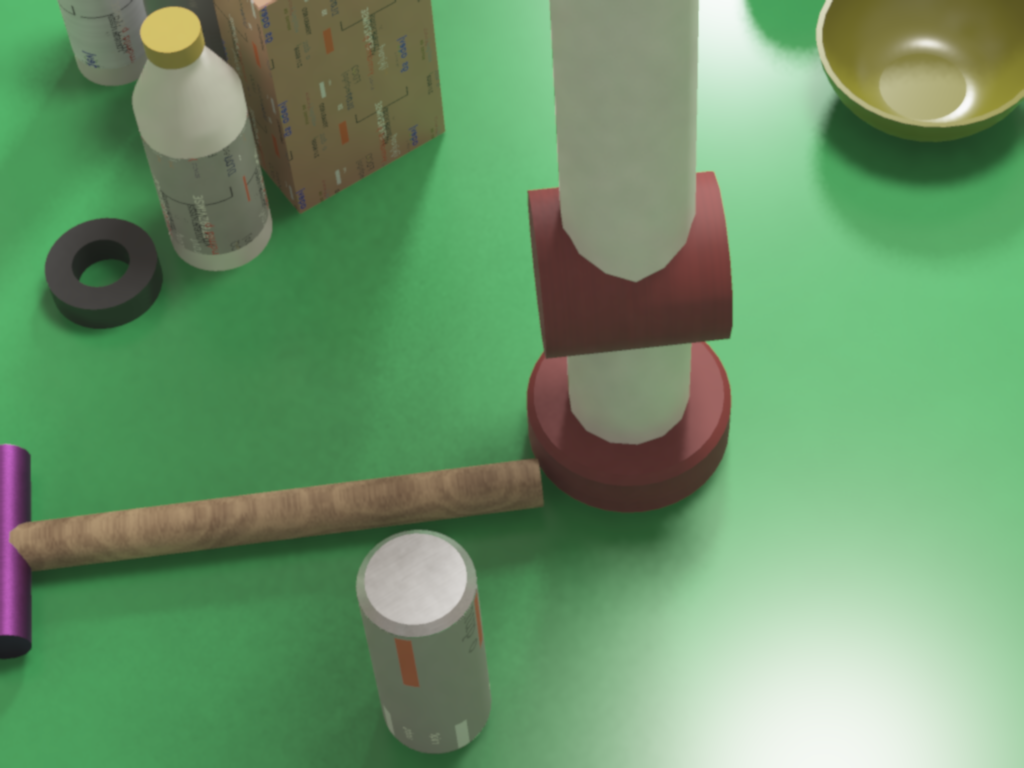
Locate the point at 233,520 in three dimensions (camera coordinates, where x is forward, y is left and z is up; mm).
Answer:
(1137, 140, -69)

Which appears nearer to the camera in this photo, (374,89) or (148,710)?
(148,710)

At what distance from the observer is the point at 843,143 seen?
1280mm

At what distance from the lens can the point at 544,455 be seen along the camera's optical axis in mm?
1150

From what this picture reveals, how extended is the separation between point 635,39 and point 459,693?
1.050 ft

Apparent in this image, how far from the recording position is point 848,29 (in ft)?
4.256

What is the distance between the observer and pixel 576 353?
1.052 m

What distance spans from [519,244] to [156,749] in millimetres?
347

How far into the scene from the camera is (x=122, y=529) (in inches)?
44.71

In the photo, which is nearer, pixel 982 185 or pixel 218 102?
pixel 218 102

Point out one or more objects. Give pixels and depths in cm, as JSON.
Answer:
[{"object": "bowl", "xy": [925, 63], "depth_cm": 130.3}]

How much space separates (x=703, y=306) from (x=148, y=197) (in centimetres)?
39.3

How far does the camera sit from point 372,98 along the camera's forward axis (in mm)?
1233

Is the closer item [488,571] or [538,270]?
[538,270]

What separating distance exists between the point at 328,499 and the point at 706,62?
366 millimetres

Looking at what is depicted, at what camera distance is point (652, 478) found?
44.44 inches

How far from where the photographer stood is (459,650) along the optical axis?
3.297 ft

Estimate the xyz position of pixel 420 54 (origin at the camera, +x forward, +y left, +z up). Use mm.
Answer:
(1231, 50, 180)
